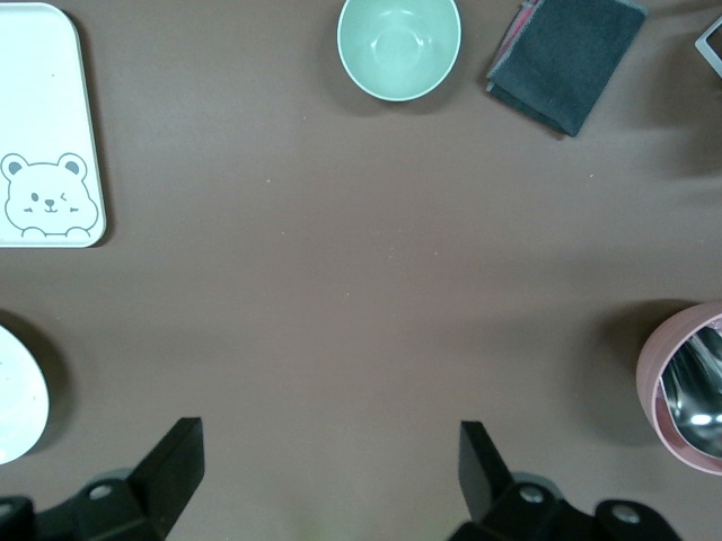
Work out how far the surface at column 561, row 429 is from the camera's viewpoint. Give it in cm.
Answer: 56.8 centimetres
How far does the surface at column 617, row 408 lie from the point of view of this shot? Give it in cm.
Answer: 55.8 centimetres
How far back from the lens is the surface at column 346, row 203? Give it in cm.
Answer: 51.3 centimetres
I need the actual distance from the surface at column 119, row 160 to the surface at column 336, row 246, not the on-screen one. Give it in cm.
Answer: 27.7 centimetres
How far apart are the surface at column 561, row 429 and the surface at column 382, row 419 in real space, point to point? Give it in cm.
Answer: 23.4 centimetres
